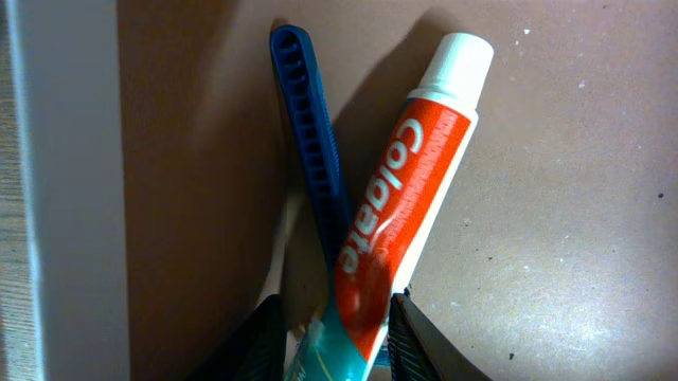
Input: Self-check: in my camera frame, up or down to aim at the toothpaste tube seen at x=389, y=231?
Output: To point straight at the toothpaste tube seen at x=389, y=231, the robot's hand shifts in its camera picture up.
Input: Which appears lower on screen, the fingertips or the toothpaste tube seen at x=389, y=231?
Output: The fingertips are lower in the frame.
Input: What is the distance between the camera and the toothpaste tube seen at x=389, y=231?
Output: The toothpaste tube seen at x=389, y=231 has a depth from the camera of 3.7 inches.
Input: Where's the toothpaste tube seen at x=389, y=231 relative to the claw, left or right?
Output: From the hand's current position, the toothpaste tube seen at x=389, y=231 is to the right.
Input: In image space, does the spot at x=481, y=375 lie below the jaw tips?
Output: Yes.
